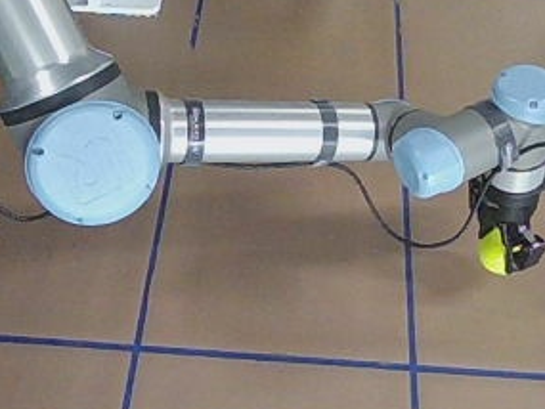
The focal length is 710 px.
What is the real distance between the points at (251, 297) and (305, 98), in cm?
40.0
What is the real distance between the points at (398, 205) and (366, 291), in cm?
16.5
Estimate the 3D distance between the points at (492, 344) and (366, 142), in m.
0.39
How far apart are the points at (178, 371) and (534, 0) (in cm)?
101.5
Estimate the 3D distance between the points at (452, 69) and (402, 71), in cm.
9.4
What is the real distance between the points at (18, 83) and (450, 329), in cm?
72.0
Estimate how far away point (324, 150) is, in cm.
85.5
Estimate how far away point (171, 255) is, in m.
1.11
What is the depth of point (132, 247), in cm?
111.8
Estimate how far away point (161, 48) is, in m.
1.36
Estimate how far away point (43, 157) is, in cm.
60.2
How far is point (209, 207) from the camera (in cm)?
116.0
